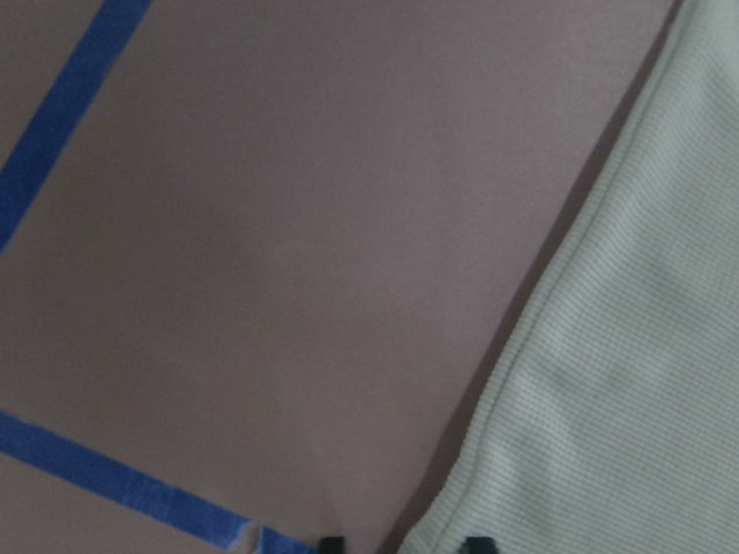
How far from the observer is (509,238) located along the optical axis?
0.529 feet

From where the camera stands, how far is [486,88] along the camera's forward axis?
0.158m

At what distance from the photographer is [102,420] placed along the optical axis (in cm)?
14.2

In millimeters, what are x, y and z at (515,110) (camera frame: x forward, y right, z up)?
(160, 43, 51)

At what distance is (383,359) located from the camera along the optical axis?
0.509ft

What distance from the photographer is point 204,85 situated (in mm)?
144

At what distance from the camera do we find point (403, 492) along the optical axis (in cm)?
15.8

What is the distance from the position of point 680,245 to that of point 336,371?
11.6 cm

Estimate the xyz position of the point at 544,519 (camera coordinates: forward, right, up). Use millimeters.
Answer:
(161, 52, -72)

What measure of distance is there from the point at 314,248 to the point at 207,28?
6.5cm

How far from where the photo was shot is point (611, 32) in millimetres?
165

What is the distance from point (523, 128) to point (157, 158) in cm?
10.5

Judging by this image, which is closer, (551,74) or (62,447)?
(62,447)

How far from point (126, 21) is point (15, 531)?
0.447ft

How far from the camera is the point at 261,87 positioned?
0.147 meters

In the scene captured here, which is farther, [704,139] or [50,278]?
[704,139]

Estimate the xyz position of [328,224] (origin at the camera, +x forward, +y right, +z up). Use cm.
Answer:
(15.1, -1.2, 1.6)

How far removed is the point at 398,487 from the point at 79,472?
0.087 m

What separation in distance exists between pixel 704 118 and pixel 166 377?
182 mm

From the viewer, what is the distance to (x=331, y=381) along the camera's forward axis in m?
0.153

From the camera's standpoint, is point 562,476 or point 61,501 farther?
point 562,476
